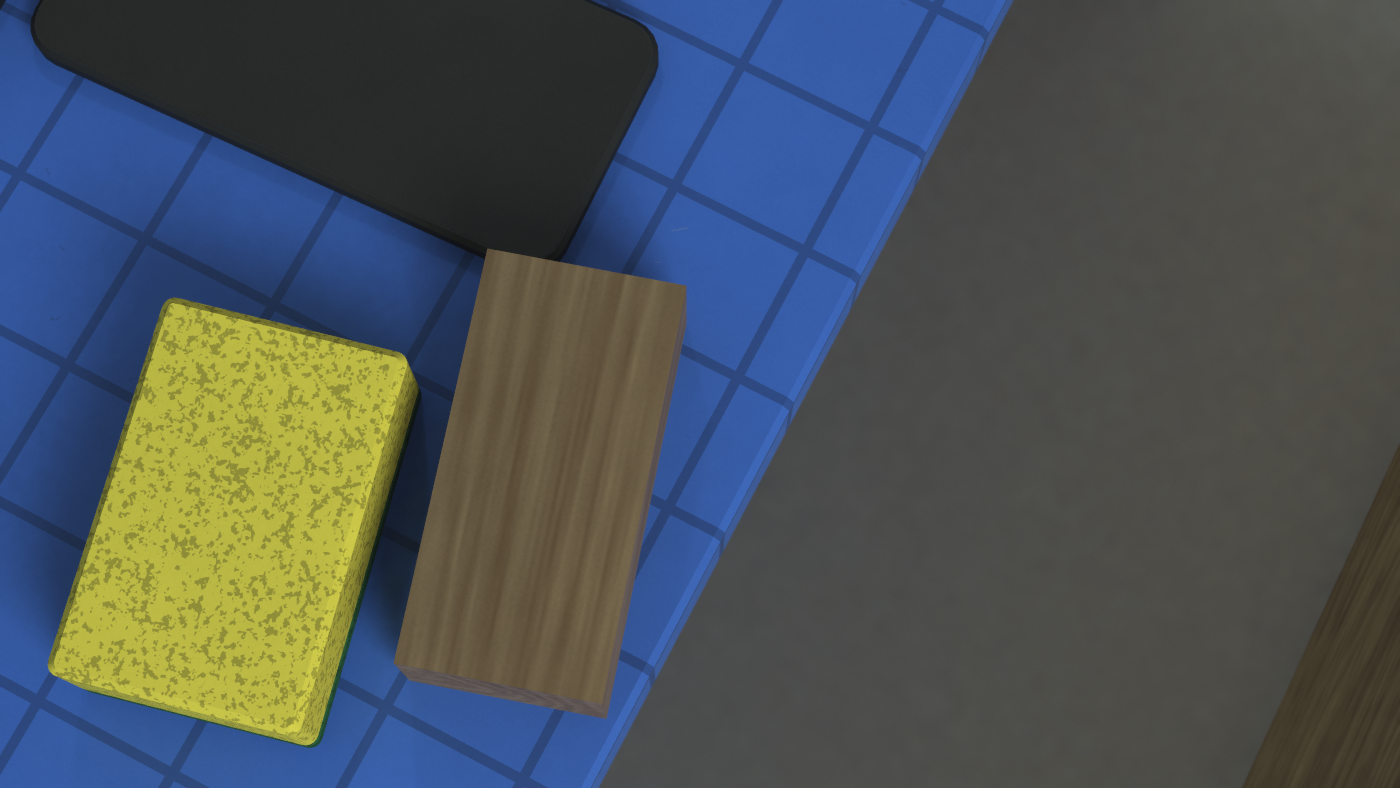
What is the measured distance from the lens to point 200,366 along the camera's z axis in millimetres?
563

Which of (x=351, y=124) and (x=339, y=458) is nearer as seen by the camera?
(x=339, y=458)

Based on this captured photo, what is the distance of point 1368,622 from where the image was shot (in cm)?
135.0

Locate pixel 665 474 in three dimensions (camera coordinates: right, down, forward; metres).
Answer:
(-0.009, 0.021, 0.593)

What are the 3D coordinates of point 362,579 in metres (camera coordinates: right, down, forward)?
(-0.085, 0.047, 0.576)

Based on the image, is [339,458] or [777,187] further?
[777,187]

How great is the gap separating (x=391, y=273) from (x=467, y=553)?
91 millimetres

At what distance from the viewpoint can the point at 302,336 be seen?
1.855 feet

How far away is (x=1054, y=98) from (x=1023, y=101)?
0.022 metres

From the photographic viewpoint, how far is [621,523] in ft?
1.822

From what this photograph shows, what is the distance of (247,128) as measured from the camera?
0.607 m

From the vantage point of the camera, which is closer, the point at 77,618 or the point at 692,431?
the point at 77,618

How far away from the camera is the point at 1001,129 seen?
5.199 ft

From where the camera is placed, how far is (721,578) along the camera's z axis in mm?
1506

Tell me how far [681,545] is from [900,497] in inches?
37.11

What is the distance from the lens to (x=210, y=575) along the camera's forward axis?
550mm

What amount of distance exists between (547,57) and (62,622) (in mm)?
194
